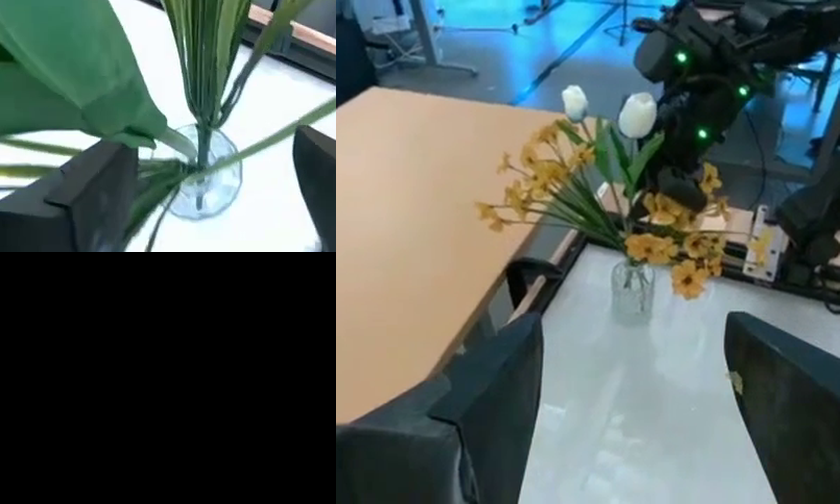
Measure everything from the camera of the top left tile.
Which way, and how far, should the hand shift sideways to be centered on the green stems located at (202, 20) (millimeters)? Return JSON. Use signs: + is right. Answer: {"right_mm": -4}
What's the depth of the green stems located at (202, 20) in this frame (millimeters)? Return JSON. Answer: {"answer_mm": 132}
